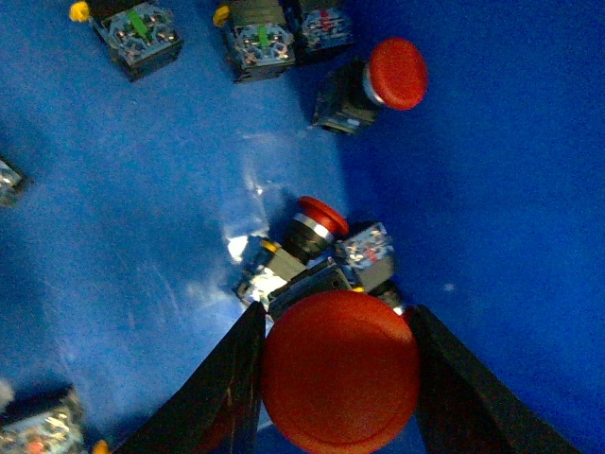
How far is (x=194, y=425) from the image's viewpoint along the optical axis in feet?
0.199

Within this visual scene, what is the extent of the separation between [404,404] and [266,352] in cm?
3.2

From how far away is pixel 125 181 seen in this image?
0.693ft

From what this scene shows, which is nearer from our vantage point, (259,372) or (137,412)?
(259,372)

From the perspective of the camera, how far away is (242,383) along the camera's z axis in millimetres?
73

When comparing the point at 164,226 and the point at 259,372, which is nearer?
the point at 259,372

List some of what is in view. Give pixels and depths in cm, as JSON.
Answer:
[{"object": "red button", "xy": [339, 384], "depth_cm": 8.0}]

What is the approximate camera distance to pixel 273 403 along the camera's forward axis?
8.1 centimetres

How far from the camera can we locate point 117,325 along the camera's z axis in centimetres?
21.0

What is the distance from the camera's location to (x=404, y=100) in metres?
0.198

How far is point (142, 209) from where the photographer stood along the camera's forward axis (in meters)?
0.216

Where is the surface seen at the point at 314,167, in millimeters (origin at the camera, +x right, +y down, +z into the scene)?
(9, -44, 260)

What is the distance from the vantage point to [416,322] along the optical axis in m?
0.091

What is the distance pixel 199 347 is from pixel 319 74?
19.5cm

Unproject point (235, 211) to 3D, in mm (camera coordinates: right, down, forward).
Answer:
(-42, -13, 238)

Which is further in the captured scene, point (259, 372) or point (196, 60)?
point (196, 60)

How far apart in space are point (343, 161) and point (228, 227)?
94 millimetres

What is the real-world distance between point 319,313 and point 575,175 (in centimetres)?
14.1
